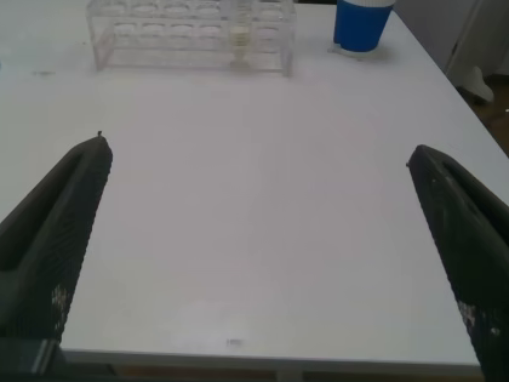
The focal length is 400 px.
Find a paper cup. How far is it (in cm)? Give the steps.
Pixel: (366, 3)
Edges: (337, 11), (390, 15)
Size in the image = sqrt((390 - 337)^2 + (15 - 11)^2) = 53 px
Physical size ≈ 6.5 cm
Depth = focal length * physical size / size in the image = 400 * 6.5 / 53 = 49.1 cm
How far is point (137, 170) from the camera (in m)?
0.349
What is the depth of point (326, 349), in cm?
23.7
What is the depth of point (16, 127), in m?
0.390
